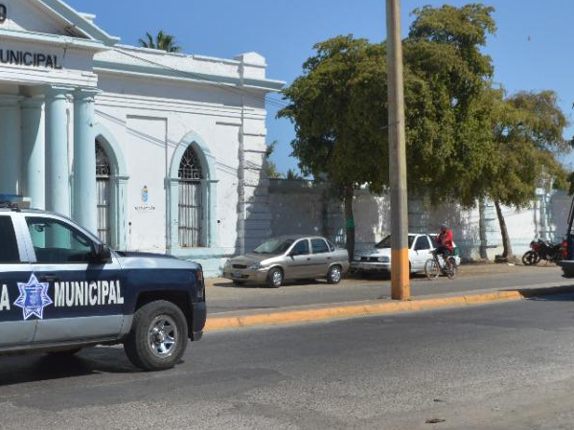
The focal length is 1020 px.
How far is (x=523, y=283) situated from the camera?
85.3 ft

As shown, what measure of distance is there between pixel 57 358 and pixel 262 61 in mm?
20937

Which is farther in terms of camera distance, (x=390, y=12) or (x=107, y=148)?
(x=107, y=148)

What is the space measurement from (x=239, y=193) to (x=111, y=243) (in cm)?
530

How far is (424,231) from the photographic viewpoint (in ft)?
128

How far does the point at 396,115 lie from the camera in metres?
20.1

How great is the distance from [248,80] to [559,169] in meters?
13.6

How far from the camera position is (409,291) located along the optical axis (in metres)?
21.6

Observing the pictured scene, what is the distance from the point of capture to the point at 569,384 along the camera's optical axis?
10.4 metres

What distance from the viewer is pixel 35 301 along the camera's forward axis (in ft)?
31.7

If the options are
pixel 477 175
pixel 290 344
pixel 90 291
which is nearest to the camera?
pixel 90 291

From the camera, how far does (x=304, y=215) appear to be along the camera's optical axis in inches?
1333

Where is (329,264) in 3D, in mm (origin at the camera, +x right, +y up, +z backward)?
(1162, -1400, -28808)

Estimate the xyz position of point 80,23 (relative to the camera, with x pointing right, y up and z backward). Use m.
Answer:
(-4.83, 4.51, -23.85)

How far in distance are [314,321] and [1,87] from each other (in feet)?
37.6

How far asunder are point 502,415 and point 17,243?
15.5 feet

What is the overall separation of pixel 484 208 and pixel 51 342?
108 feet

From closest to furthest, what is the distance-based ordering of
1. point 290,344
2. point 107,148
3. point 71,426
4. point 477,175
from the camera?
point 71,426
point 290,344
point 107,148
point 477,175

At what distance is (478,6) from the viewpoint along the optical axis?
32.9 metres

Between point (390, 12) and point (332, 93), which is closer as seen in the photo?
point (390, 12)

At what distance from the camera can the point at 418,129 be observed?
30431 millimetres

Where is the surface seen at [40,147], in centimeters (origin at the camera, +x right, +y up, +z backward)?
(-609, 168, -2487)

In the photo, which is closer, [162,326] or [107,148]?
[162,326]
